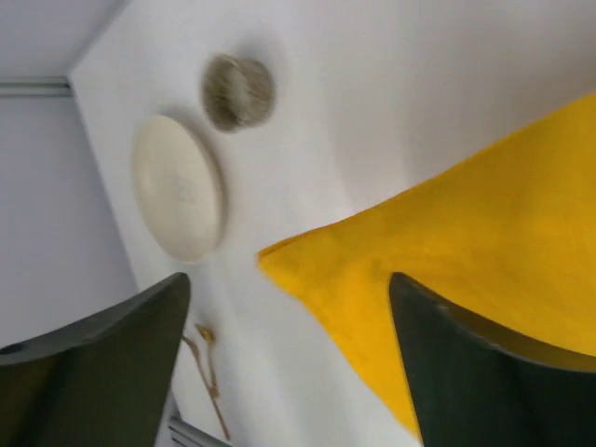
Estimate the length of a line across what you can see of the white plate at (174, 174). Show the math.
Real size ~ 21.1 cm
Opposite edges: (149, 119), (204, 254)
Size in pixels = sqrt((204 - 149)**2 + (254 - 119)**2) = 146 px
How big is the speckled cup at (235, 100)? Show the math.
Real size ~ 7.2 cm
Opposite edges: (232, 132), (241, 59)
Size in pixels = sqrt((241 - 232)**2 + (132 - 59)**2) = 74 px
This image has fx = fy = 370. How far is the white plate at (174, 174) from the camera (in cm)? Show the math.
Distance = focal length * real size / size in pixels = 370 * 21.1 / 146 = 53.5 cm
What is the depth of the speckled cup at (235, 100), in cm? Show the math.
Distance = focal length * real size / size in pixels = 370 * 7.2 / 74 = 36.0 cm
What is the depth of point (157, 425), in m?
0.113
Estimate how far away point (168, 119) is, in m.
0.486
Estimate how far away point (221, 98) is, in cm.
38.9
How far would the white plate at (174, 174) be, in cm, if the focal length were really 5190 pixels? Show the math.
Distance = focal length * real size / size in pixels = 5190 * 21.1 / 146 = 750.1 cm
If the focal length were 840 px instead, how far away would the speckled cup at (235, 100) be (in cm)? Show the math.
Distance = focal length * real size / size in pixels = 840 * 7.2 / 74 = 81.7 cm
